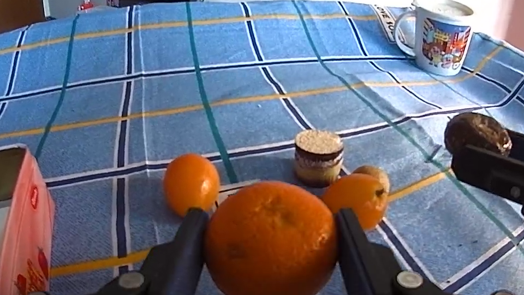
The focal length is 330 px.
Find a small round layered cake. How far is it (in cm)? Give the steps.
Pixel: (317, 148)
Edges: (318, 186), (319, 131)
Apparent size = √((319 − 318)² + (186 − 131)²) = 55 px
Real size ≈ 3.8 cm
Distance from the camera = focal length × real size ÷ apparent size = 330 × 3.8 ÷ 55 = 22.8 cm
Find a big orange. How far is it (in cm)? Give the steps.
Pixel: (269, 240)
Edges: (205, 257), (336, 235)
Apparent size = √((336 − 205)² + (257 − 235)²) = 133 px
Real size ≈ 4.2 cm
Distance from the camera = focal length × real size ÷ apparent size = 330 × 4.2 ÷ 133 = 10.4 cm
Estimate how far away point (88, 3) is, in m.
2.017
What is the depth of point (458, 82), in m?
0.412
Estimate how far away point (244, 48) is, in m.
0.402
